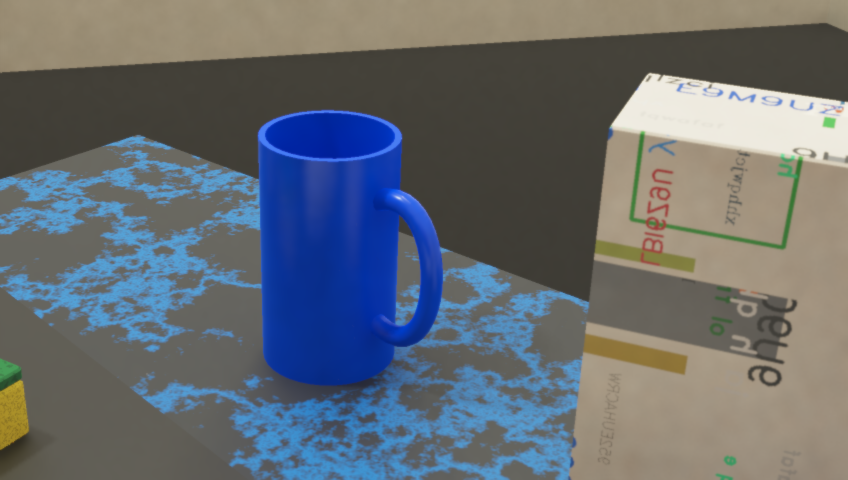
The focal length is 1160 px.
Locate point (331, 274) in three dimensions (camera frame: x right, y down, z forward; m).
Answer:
(-0.042, 0.016, 0.526)

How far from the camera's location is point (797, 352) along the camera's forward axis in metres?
0.348

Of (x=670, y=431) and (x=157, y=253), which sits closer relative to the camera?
(x=670, y=431)

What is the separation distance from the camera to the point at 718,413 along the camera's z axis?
1.201 ft

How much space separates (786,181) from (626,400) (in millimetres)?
91

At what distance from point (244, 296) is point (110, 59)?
10.176 feet

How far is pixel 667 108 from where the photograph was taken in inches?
14.09

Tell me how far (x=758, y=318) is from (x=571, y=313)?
0.278 meters

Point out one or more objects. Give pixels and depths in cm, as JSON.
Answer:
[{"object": "mug", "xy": [337, 247], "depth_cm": 52.1}]

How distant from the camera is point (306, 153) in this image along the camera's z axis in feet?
1.851

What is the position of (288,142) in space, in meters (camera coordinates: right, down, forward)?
(-0.065, -0.047, 0.555)

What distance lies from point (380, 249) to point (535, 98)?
295.8 centimetres

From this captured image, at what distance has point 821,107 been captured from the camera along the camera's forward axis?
0.365m

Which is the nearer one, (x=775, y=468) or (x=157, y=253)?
(x=775, y=468)

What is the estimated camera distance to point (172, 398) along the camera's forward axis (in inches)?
21.14

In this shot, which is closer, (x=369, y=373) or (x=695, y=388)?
(x=695, y=388)

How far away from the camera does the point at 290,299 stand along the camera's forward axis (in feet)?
1.760

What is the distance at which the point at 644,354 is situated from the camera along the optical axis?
36.7cm
